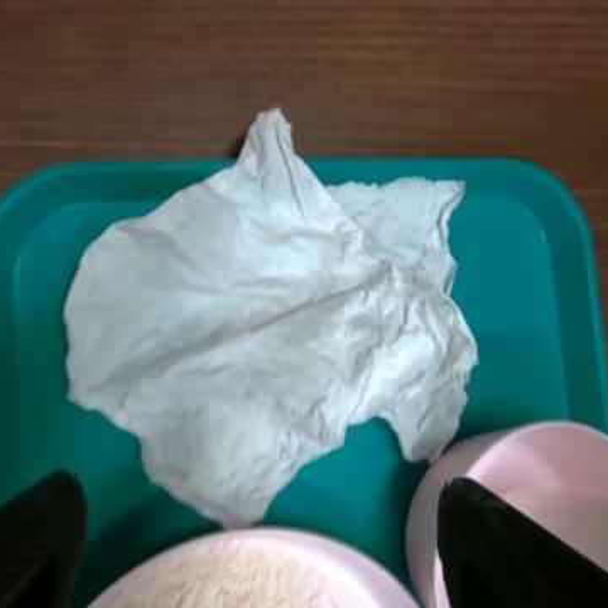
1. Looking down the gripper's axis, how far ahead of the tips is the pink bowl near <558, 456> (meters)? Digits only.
0.117
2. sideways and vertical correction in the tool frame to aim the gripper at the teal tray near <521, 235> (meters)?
right 0.137 / down 0.023
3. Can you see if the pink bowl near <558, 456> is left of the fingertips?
no
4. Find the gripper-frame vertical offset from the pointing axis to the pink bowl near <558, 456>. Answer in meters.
down 0.094
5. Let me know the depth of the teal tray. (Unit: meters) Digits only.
0.294
